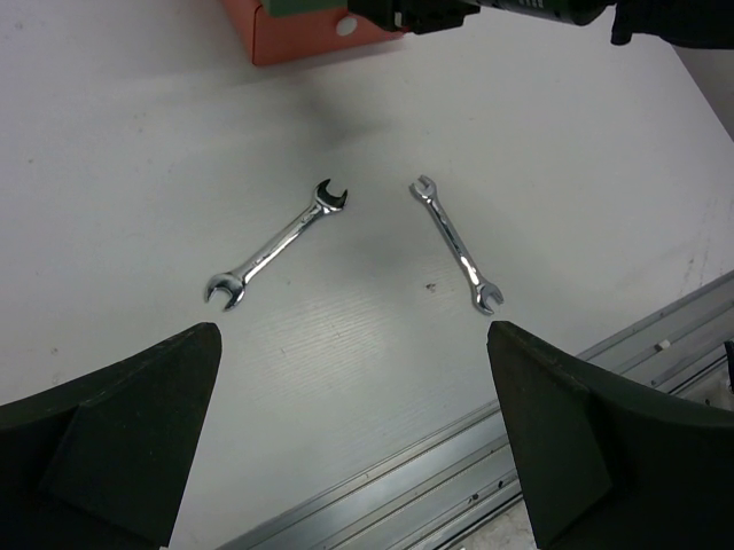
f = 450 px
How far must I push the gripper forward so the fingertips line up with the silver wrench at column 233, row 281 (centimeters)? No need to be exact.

14 centimeters

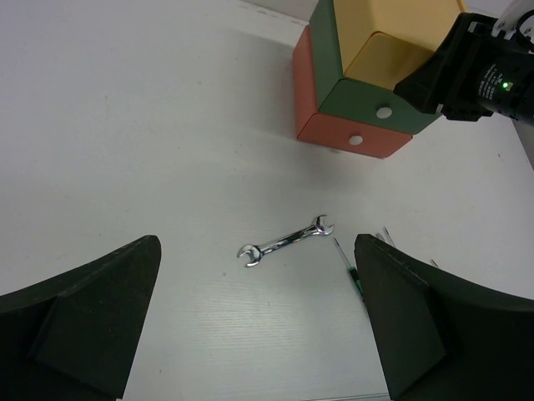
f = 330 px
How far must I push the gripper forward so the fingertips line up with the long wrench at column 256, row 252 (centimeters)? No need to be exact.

14 centimeters

